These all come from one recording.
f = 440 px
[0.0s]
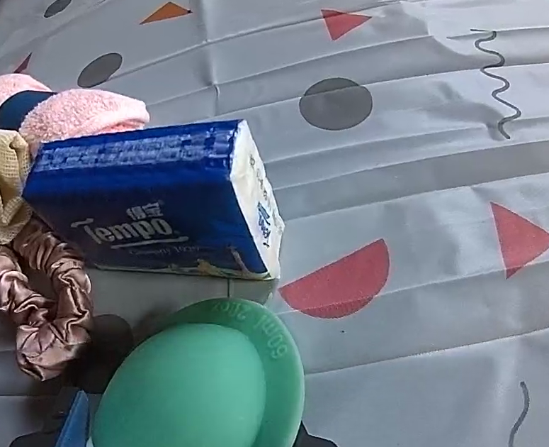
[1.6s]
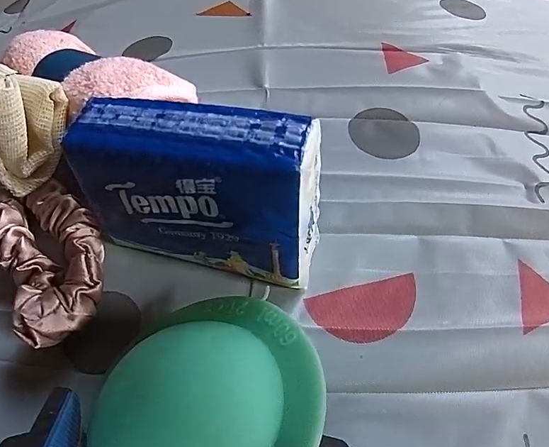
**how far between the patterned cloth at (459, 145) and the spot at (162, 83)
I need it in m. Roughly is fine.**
0.12

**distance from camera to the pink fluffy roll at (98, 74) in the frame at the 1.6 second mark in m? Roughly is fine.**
0.16

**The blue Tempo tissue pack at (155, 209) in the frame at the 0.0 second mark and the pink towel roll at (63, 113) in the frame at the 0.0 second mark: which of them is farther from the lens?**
pink towel roll

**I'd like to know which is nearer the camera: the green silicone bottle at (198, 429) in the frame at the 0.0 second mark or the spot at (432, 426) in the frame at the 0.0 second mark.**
green silicone bottle at (198, 429) in the frame at the 0.0 second mark

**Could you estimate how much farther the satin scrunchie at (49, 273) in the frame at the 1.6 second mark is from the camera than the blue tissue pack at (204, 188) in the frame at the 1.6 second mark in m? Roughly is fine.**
0.02

